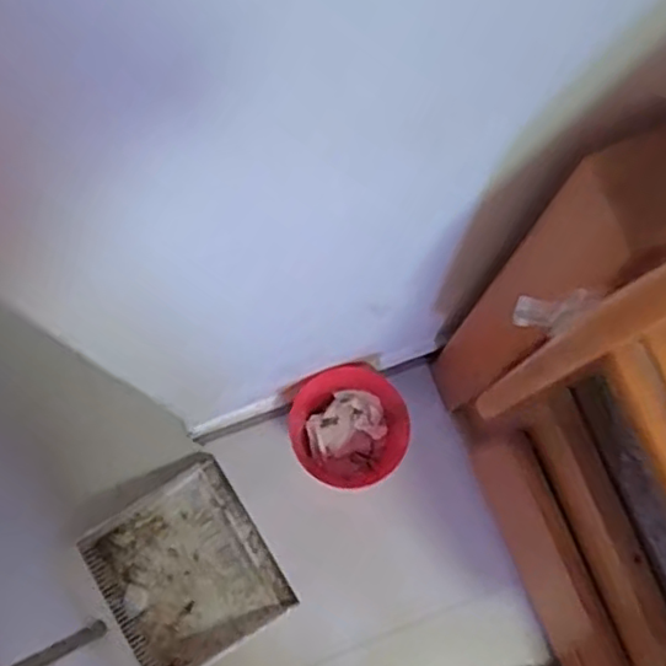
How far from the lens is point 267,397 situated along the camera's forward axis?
93.5 cm

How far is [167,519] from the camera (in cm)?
100.2

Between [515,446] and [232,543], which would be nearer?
[515,446]

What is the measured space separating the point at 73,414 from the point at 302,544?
1.408ft

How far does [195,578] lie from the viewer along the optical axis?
3.281 ft

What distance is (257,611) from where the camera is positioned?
97.8 centimetres

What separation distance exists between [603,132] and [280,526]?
733 mm

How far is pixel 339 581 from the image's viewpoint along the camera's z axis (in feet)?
3.200

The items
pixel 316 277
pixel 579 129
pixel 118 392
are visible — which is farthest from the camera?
pixel 118 392

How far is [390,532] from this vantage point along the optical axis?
979 mm

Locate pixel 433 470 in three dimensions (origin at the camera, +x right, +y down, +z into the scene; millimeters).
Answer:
(136, 185, 979)

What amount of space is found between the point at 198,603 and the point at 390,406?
1.243 ft

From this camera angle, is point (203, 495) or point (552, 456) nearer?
point (552, 456)

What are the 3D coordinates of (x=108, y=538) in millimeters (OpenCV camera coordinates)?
(-310, 285, 1001)

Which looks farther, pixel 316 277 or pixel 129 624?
pixel 129 624

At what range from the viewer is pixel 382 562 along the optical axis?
97.6 cm

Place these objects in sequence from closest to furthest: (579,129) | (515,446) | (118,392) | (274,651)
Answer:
(579,129), (515,446), (274,651), (118,392)

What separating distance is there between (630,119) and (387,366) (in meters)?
0.586

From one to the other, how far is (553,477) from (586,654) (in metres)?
0.258

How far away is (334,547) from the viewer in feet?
3.237

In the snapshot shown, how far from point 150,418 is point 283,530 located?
0.926 feet

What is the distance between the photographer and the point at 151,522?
1.003 metres

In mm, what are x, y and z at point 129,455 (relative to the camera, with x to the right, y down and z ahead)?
(-319, 192, 1135)
